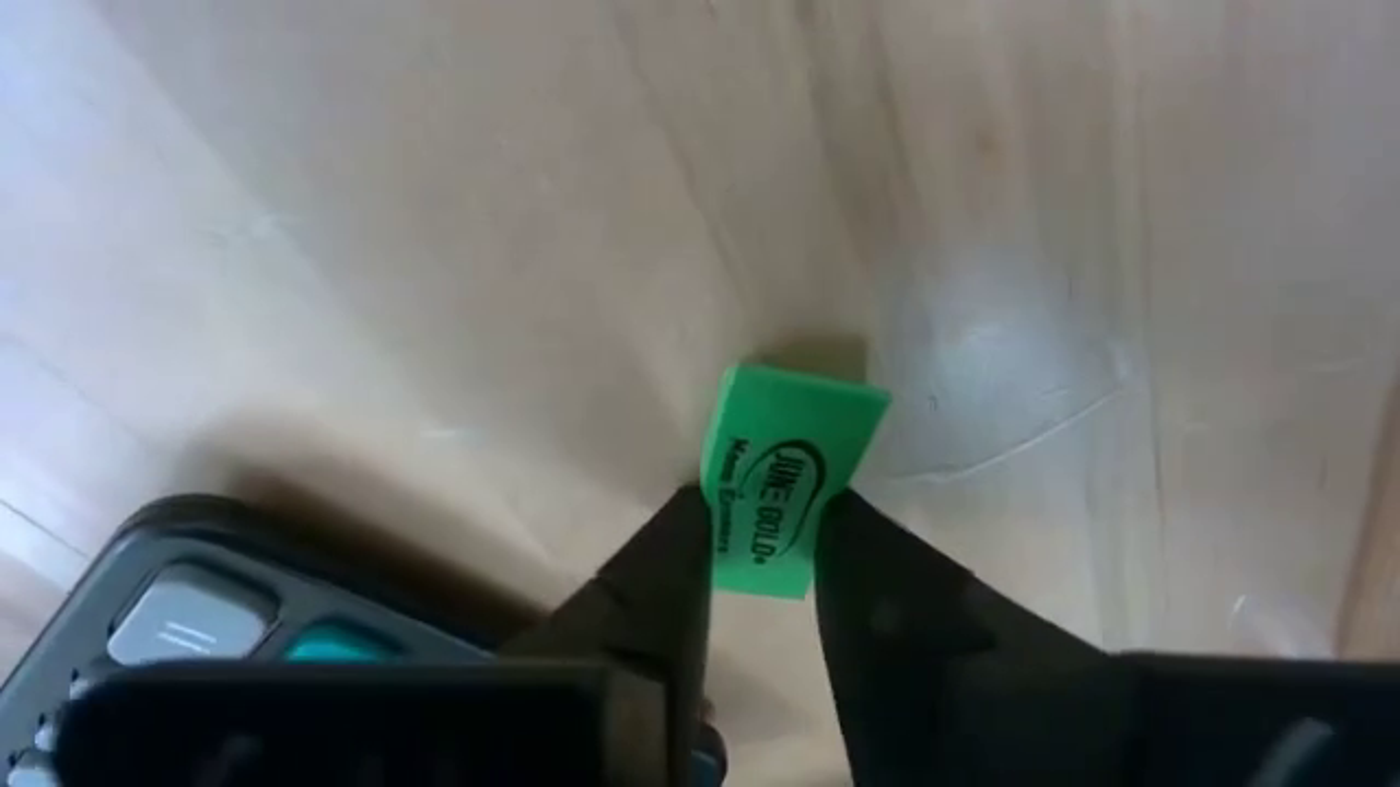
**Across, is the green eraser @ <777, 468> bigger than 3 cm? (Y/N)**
N

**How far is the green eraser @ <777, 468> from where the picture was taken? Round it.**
Maybe 9 cm.

